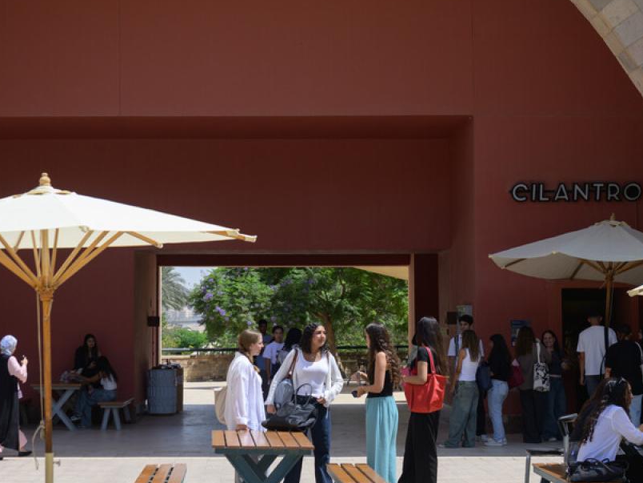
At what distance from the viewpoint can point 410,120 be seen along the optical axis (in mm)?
15449

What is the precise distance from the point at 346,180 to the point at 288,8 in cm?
267

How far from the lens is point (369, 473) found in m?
7.84

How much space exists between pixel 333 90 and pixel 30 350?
5273mm

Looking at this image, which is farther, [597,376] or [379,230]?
[379,230]

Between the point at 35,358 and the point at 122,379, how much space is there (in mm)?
1226

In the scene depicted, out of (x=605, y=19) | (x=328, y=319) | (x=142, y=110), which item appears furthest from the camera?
(x=328, y=319)

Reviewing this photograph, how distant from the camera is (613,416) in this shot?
791 centimetres

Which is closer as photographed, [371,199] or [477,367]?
[477,367]

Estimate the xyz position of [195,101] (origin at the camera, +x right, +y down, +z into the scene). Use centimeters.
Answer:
(-154, -171, 1495)

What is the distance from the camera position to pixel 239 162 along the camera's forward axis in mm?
16665

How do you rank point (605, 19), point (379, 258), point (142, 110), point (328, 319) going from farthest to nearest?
point (328, 319) > point (379, 258) > point (142, 110) > point (605, 19)

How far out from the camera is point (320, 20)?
49.8 feet

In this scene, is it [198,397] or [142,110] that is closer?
[142,110]

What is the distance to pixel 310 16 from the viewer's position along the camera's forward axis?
15163mm

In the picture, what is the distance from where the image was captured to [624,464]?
26.5 ft

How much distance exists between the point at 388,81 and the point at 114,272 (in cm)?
453

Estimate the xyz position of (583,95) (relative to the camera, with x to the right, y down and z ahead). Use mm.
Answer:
(3216, -1795, 15409)

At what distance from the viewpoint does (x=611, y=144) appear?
15389 mm

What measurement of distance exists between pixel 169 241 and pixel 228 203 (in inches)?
316

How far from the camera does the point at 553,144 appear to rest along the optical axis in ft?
50.2

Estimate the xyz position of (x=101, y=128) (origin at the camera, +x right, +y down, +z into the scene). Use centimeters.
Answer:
(-281, -144, 1559)

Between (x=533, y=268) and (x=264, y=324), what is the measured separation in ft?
25.0
